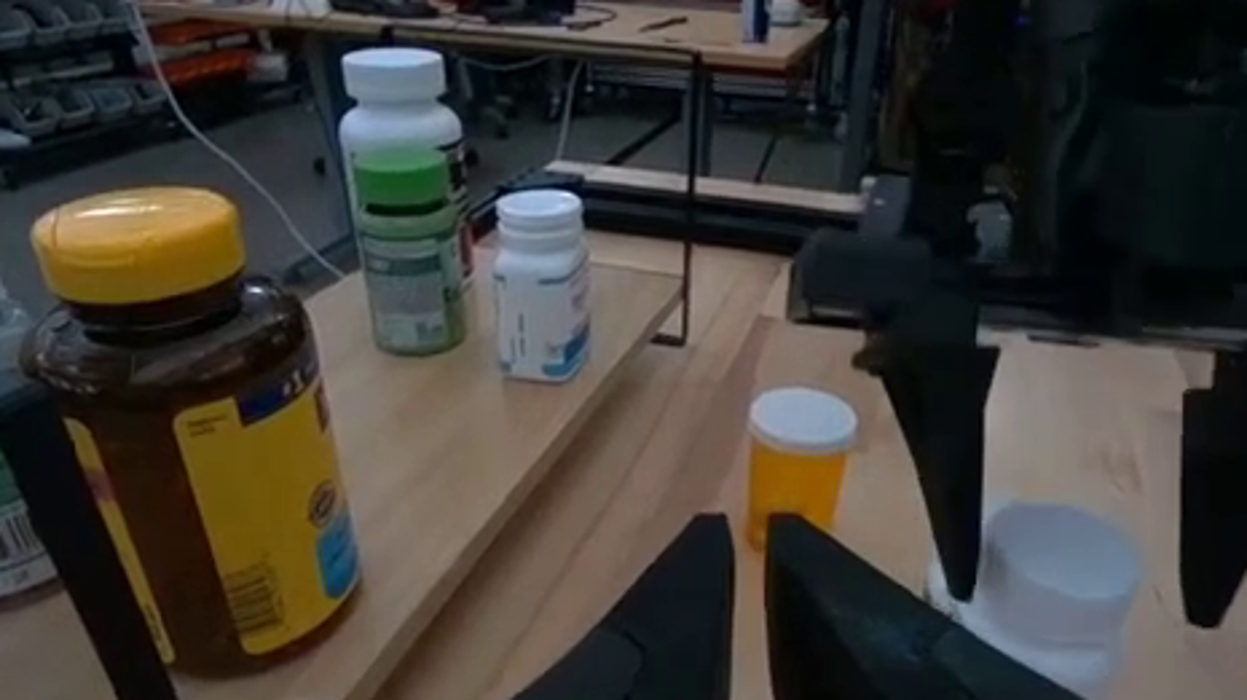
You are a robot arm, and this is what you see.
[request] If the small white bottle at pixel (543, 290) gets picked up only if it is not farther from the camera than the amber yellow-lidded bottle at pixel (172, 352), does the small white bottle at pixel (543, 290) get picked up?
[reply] no
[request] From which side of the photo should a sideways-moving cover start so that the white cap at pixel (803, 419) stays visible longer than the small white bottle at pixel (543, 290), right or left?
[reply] left
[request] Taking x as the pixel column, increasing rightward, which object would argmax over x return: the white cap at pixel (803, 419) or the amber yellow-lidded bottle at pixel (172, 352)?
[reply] the white cap
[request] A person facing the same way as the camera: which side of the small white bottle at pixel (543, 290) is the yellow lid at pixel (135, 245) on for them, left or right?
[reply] left
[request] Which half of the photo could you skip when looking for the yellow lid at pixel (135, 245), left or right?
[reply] right
